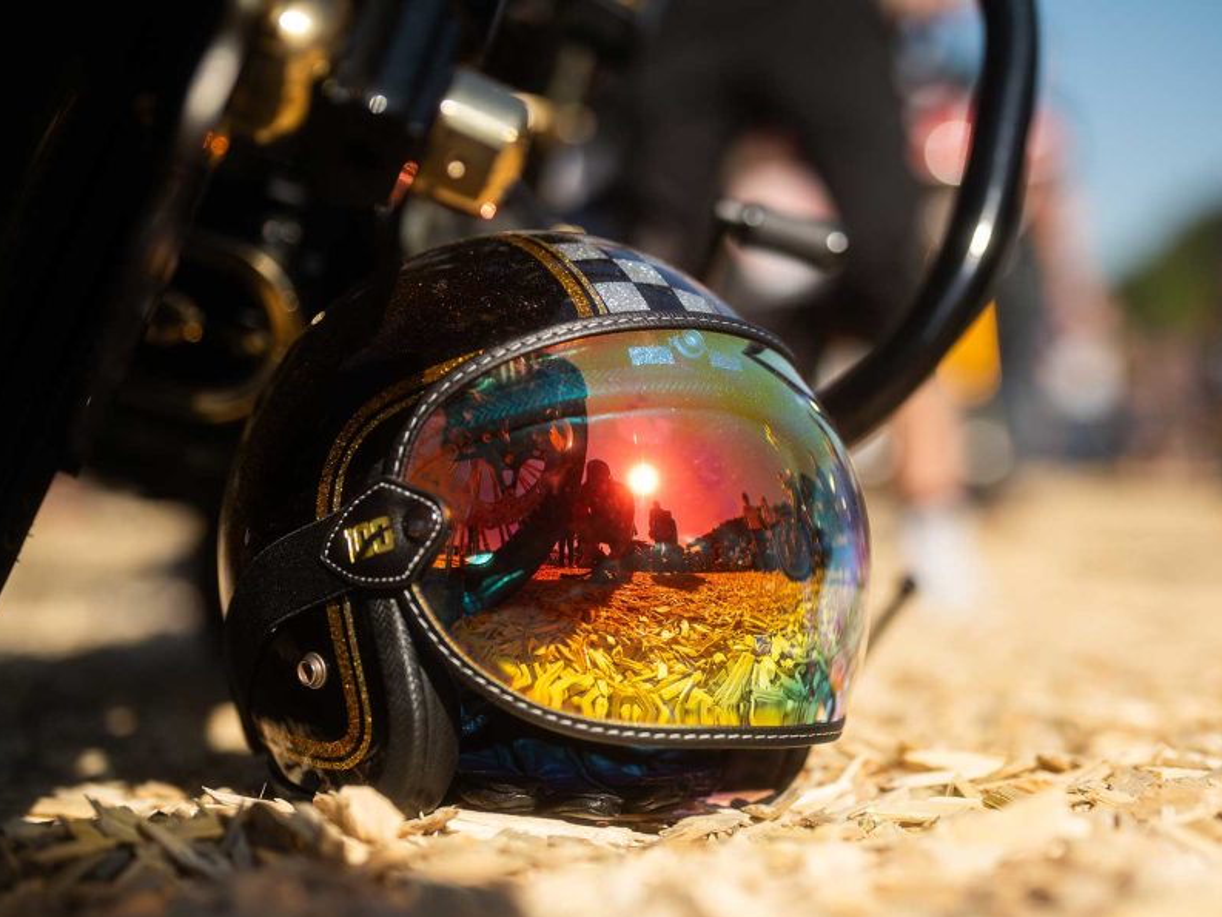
How broad is the motorcycle helmet seen at (541, 540)? Report lengths in mm. 262
